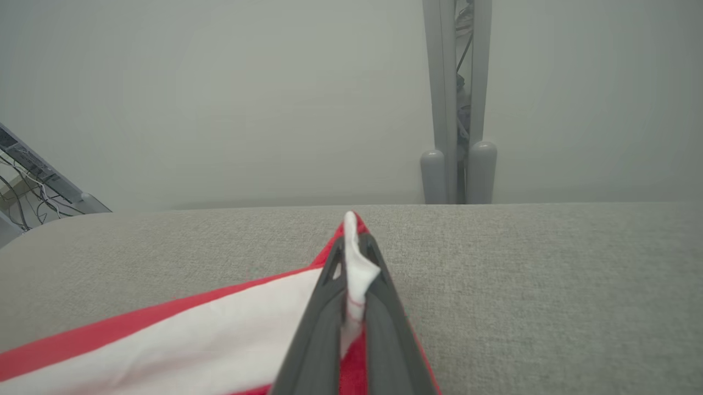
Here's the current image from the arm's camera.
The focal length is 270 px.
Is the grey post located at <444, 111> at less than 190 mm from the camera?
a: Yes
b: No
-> b
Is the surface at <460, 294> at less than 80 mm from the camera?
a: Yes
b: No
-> b
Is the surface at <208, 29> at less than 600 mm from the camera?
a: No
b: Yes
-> b
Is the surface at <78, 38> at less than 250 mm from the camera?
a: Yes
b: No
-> b
